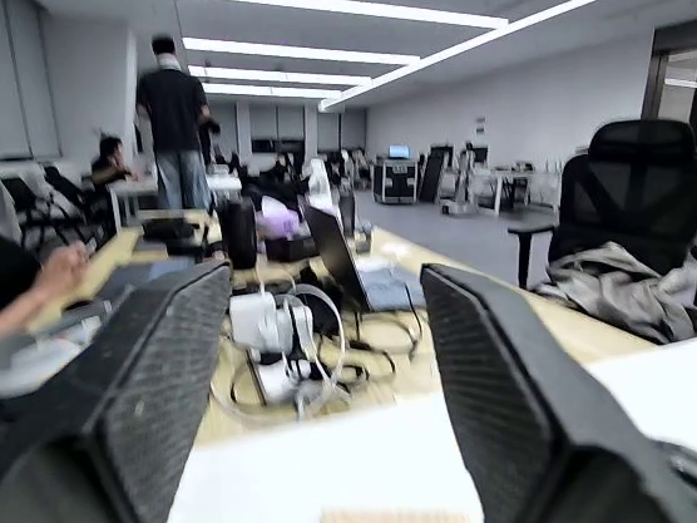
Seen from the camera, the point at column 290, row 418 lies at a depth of 50.8 cm.
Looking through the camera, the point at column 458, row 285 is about 8.0 cm away.
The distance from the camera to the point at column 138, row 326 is 6.4 cm.
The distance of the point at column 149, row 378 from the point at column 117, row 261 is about 137.4 cm.
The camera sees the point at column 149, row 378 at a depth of 6.1 cm.
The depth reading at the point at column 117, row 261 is 122.1 cm.
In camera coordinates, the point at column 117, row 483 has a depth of 5.4 cm.
